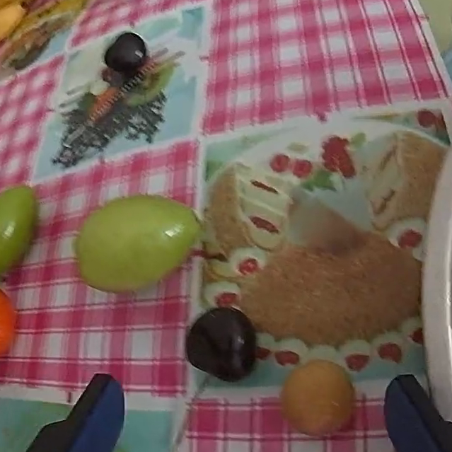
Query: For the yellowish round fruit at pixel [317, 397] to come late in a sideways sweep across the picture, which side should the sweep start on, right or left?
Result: Left
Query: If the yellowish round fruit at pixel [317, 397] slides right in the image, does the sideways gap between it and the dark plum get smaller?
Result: No
